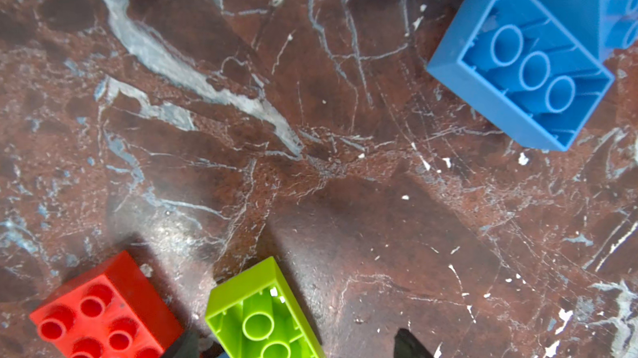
Prompt: If the two vertical halves of the frame changed places, would the studded red lego seen at (105, 327) be found to the left of the centre line?
Response: no

Prompt: To swap the studded red lego seen at (105, 327) and the lime lego seen at (271, 341), which way should someone at the camera slide the studded red lego seen at (105, 327), left or right?
Response: right

